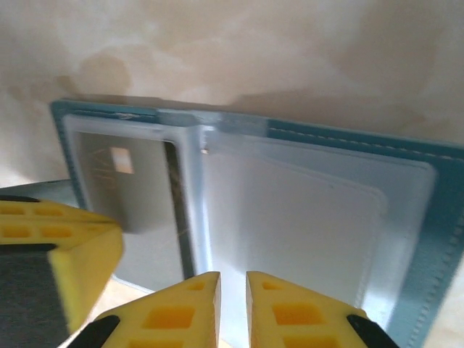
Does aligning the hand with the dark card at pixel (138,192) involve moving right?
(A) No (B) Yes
A

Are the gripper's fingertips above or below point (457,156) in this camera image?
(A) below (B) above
A

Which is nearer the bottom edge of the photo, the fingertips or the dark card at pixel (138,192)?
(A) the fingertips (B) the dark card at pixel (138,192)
A

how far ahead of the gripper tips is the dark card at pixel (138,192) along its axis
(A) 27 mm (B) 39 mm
B

